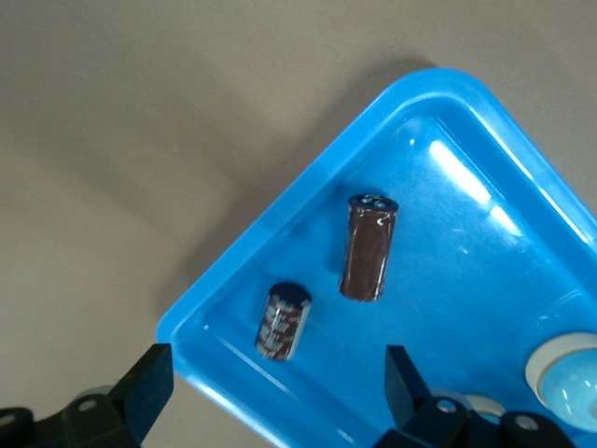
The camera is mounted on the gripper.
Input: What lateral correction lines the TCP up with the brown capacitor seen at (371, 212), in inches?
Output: 1.9 in to the right, roughly.
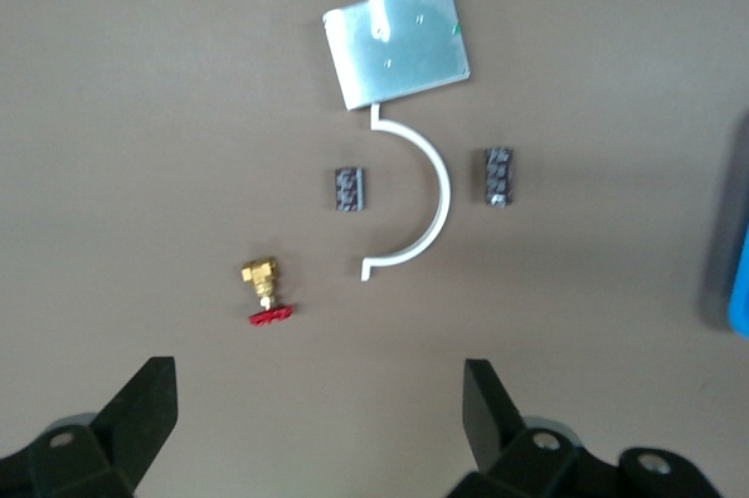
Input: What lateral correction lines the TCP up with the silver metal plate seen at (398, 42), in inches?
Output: 2.3 in to the right, roughly.
